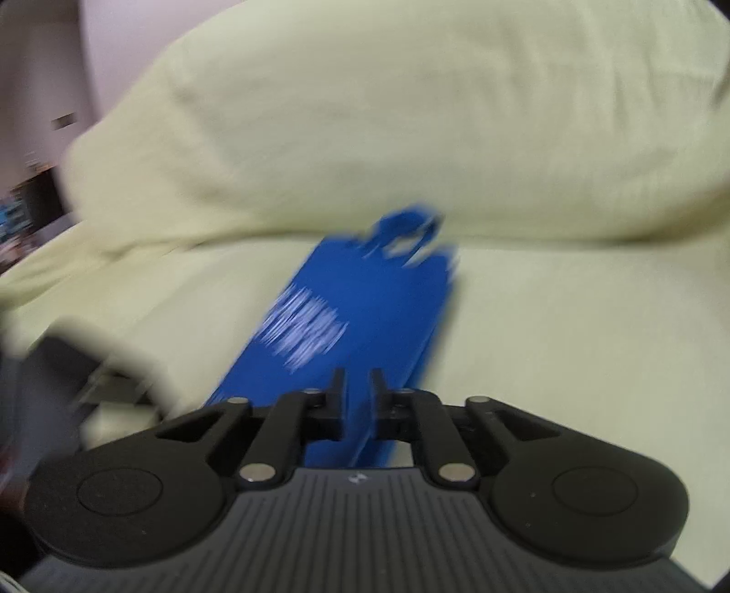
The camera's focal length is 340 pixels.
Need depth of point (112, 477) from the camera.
1.8 inches
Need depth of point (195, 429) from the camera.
2.8 inches
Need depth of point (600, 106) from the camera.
11.0 inches
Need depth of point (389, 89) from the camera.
14.9 inches
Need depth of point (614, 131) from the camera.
11.2 inches
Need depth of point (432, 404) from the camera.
3.5 inches
